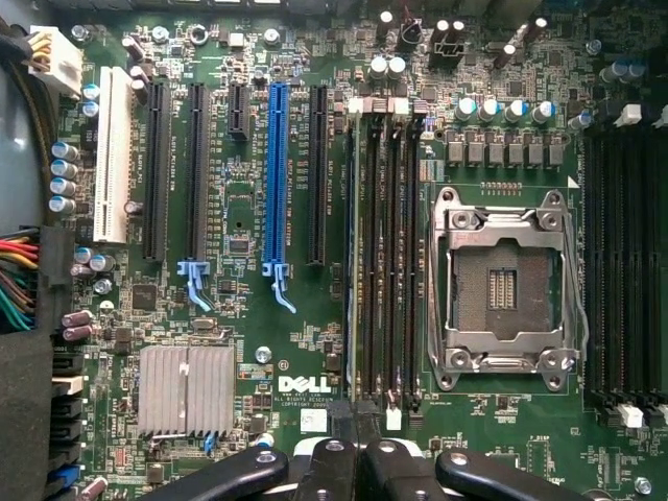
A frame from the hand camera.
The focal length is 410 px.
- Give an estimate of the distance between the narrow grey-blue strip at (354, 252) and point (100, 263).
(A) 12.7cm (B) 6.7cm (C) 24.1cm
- A
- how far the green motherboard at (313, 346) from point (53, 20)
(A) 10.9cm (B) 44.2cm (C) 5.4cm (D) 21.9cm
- D
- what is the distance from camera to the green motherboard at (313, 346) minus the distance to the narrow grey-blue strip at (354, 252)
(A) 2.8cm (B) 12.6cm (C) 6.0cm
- A
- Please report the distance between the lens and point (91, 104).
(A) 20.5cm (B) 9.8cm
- A
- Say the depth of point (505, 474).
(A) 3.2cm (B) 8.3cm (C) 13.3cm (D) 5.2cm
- B
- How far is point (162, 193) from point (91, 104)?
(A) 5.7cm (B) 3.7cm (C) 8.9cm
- A
